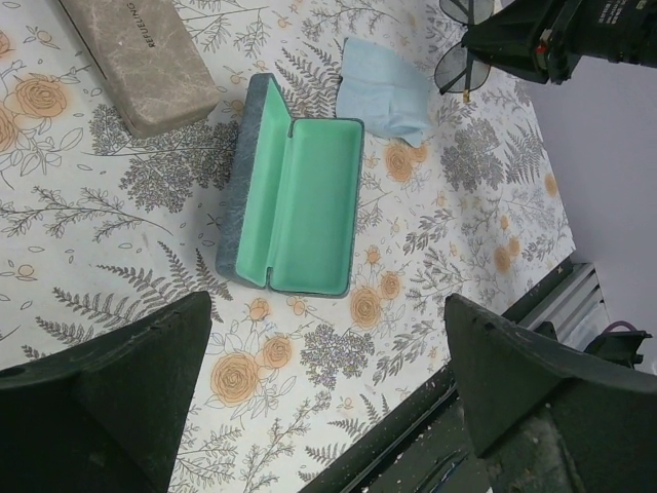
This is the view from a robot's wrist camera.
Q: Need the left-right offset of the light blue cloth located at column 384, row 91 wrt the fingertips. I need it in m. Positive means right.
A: 0.062
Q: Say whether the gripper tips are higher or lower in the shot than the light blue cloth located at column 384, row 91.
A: lower
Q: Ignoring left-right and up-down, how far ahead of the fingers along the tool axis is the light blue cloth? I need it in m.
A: 0.353
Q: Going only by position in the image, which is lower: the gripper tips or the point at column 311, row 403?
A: the point at column 311, row 403
